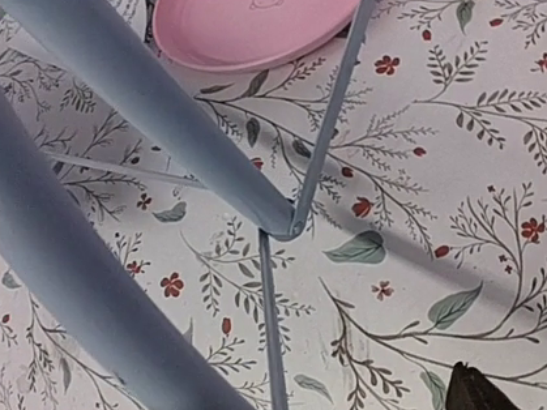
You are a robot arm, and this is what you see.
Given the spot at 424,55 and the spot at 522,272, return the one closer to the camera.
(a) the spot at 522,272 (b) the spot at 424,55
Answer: (a)
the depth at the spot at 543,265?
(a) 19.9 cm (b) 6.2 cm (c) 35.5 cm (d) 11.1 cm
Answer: (a)
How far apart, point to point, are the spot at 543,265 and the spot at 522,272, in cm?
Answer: 1.2 cm
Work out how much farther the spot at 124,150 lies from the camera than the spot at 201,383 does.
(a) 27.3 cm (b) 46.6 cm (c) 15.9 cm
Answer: (a)
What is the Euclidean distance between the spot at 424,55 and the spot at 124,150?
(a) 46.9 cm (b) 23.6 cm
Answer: (b)
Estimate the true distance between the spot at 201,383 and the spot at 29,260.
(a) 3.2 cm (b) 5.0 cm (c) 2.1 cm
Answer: (a)
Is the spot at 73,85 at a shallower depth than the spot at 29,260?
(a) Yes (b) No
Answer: (b)
